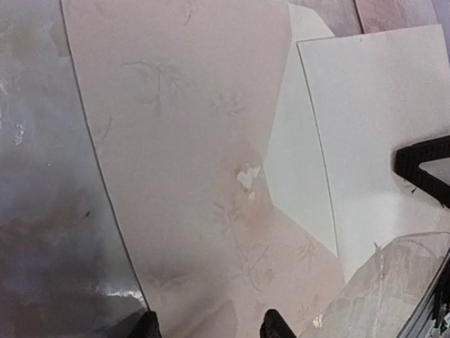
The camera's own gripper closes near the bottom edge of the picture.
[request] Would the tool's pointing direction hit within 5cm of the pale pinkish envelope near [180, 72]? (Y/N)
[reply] N
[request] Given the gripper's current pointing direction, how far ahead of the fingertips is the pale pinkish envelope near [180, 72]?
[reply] It's 1.9in.
